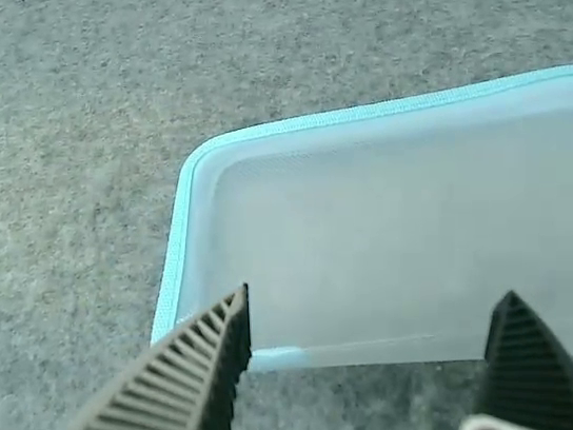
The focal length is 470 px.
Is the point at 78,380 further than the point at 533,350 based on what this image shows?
Yes

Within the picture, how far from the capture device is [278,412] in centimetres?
18.4

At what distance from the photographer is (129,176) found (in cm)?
26.1

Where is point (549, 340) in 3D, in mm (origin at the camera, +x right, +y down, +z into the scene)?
(54, 26, 96)

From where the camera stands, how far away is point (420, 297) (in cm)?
19.7

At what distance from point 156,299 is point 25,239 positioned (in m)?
0.086

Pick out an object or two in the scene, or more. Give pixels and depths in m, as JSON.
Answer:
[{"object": "pouch", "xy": [409, 250], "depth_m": 0.209}]

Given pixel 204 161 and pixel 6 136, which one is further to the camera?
pixel 6 136

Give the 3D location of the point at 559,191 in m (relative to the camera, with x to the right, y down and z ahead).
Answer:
(0.121, -0.010, 0.207)

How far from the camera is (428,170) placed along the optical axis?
22.6 cm

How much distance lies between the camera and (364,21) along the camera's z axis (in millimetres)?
293

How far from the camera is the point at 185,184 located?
0.232m

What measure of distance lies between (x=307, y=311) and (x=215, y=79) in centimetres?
15.9

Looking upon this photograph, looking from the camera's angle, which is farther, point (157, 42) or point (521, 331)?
point (157, 42)

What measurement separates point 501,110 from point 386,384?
14.1 cm

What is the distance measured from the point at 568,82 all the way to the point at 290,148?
0.131 metres

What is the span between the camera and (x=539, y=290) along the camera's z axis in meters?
0.189

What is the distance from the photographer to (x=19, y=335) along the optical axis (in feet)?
0.727
